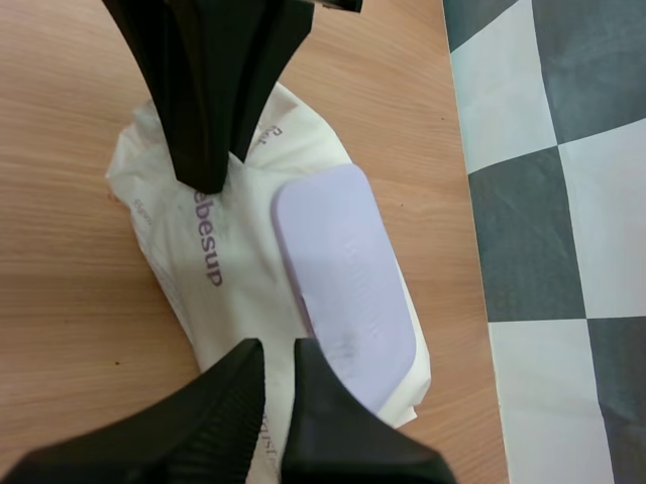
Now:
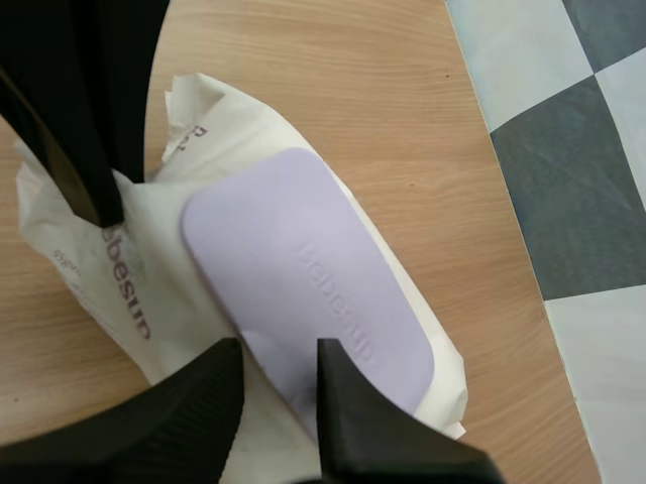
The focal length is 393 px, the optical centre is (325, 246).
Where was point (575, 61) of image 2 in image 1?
[545, 131]
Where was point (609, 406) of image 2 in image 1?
[524, 414]
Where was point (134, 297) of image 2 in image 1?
[214, 251]
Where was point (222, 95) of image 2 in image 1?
[295, 105]
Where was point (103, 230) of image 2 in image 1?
[197, 193]
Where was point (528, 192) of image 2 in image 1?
[491, 229]
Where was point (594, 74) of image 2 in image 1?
[557, 145]
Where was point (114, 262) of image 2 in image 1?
[201, 220]
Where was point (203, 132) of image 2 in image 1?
[279, 132]
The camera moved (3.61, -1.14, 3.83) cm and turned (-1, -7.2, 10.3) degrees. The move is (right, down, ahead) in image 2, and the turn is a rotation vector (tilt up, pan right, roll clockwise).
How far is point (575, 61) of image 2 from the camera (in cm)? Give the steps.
Same point in image 1: (545, 131)
Lens distortion: small
With the camera's turn undone = (545, 131) rotated by (1, 7.2, -10.3) degrees = (589, 68)
Shift in x = 589 - 575 = 14 px
Pixels from centre = 589 - 325 = 264 px
Depth = (focal length · move right - pixels from centre · move ahead) / shift = (393 · 3.61 - 264 · 3.83) / 14 = (1418.73 - 1011.12) / 14 = 407.61 / 14 = 29.1 cm
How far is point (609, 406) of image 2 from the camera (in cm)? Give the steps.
Same point in image 1: (524, 414)
Lens distortion: small
With the camera's turn undone = (524, 414) rotated by (1, 7.2, -10.3) degrees = (618, 374)
Shift in y = 374 - 406 = -32 px
Pixels from centre = 374 - 246 = 128 px
Depth = (focal length · move down - pixels from centre · move ahead) / shift = (393 · (-1.14) - 128 · 3.83) / (-32) = (-448.02 - 490.24) / (-32) = -938.26 / (-32) = 29.3 cm
